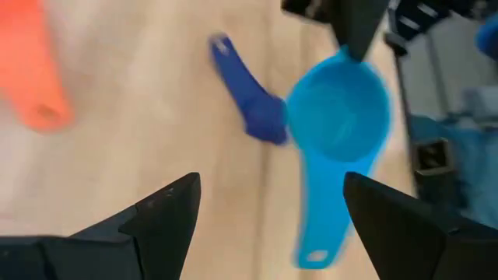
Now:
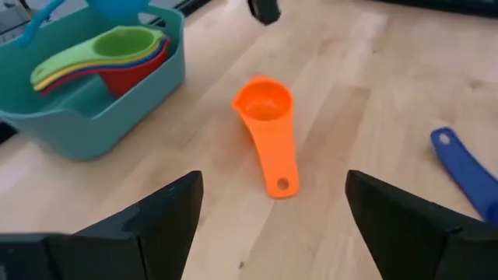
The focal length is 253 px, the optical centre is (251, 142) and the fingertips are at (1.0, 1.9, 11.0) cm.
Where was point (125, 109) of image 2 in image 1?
out of view
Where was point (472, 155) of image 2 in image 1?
[244, 64]
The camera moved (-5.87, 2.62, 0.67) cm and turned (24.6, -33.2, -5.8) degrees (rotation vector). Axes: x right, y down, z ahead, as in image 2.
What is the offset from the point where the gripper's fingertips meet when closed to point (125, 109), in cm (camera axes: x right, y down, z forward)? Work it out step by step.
Match in image 1: out of view, so can't triangulate
Depth ≈ 25.3 cm
Right of the camera = (x - centre x) × depth / focal length = (125 - 251) × 25.3 / 253 = -12.6 cm
Down from the camera = (y - centre y) × depth / focal length = (109 - 142) × 25.3 / 253 = -3.3 cm
Offset = (right, down, depth) - fingertips = (-12.6, -3.3, 25.3) - (1.0, 1.9, 11.0) = (-13.6, -5.2, 14.3) cm
Between the fingers? no
